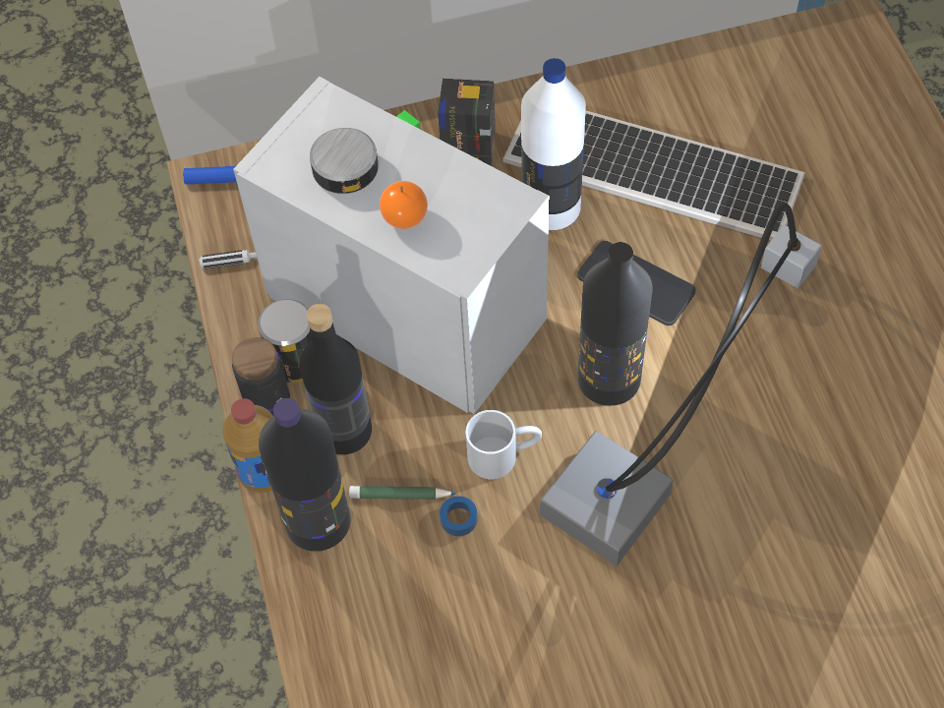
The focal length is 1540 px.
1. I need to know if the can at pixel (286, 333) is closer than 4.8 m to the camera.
yes
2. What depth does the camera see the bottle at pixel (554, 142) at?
~2.10 m
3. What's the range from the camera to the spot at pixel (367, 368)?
~2.17 m
